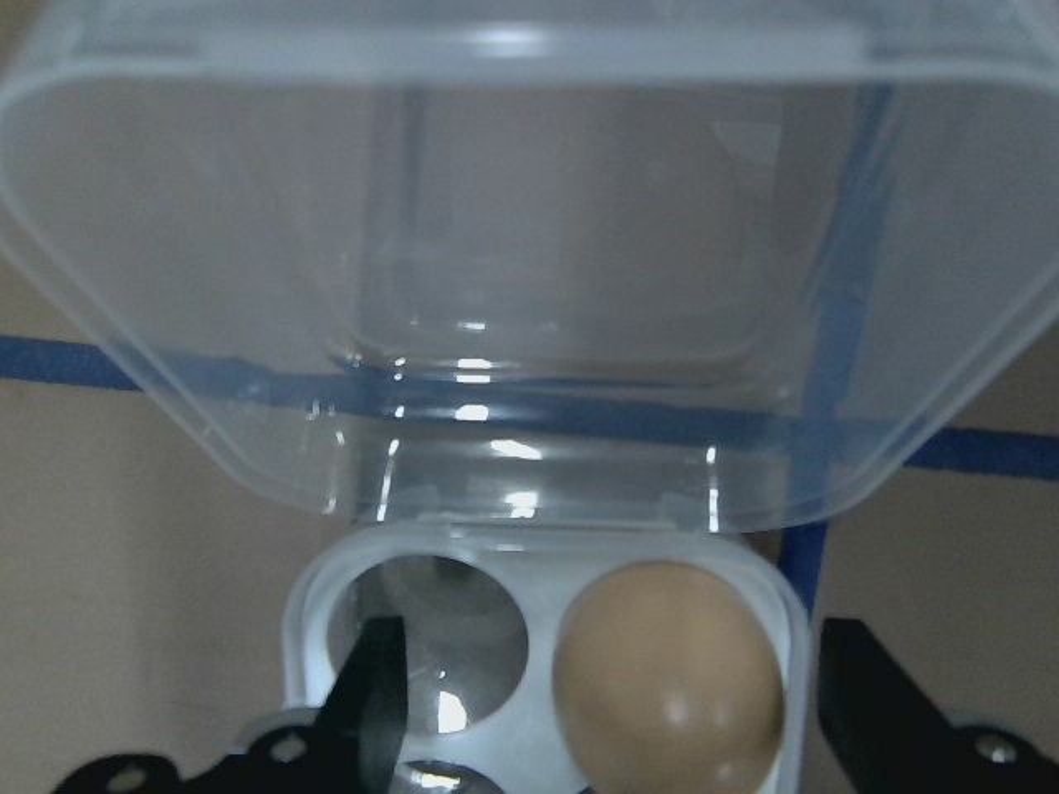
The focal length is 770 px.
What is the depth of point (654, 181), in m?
0.163
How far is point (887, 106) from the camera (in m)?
0.159
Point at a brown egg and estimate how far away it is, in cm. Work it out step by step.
Position in the image: (667, 687)
Edges: (553, 678), (780, 678)
Span in pixels = 780 - 553 = 227 px
Actual span ≈ 4.0 cm
Depth = focal length * actual span / span in pixels = 770 * 4.0 / 227 = 13.6 cm
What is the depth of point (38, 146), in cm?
16.8
